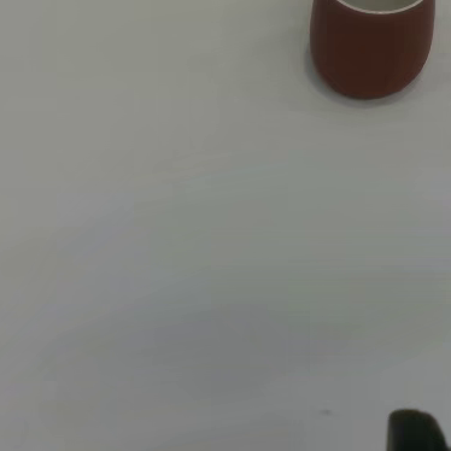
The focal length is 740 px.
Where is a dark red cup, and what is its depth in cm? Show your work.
Location: (369, 40)
Edge pixels: (310, 47), (429, 47)
Size in the image = 429 - 310 = 119 px
Real size ≈ 8.9 cm
Depth = focal length × real size / size in the image = 740 × 8.9 / 119 = 55.3 cm
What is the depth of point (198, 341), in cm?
50.1
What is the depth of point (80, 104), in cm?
57.8
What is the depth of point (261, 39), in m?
0.604
